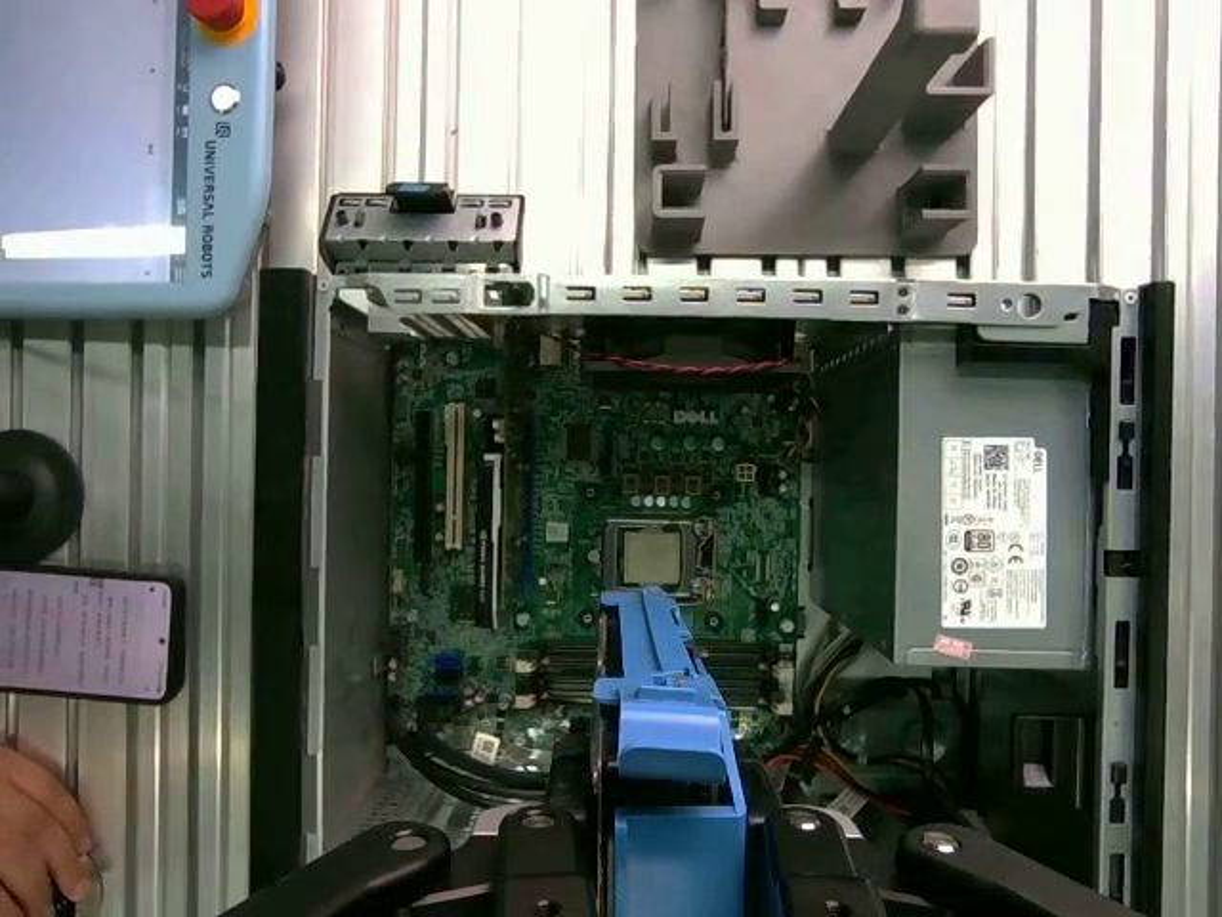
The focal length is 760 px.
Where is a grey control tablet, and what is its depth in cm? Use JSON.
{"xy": [125, 155], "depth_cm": 43.7}
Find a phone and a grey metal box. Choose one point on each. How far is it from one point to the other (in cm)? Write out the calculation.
Phone: at (86, 637), depth ≈ 46.2 cm
Grey metal box: at (993, 518), depth ≈ 30.5 cm
Offset across the image ≈ 48.7 cm
Depth offset = 46.2 - 30.5 = 15.7 cm
Distance = sqrt(offset across the image^2 + depth offset^2) = sqrt(48.7^2 + 15.7^2) = 51.2 cm
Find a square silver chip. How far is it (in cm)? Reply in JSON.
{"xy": [650, 554], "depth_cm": 44.4}
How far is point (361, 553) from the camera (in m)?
0.402
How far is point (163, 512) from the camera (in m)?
0.473
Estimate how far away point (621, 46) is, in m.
0.465
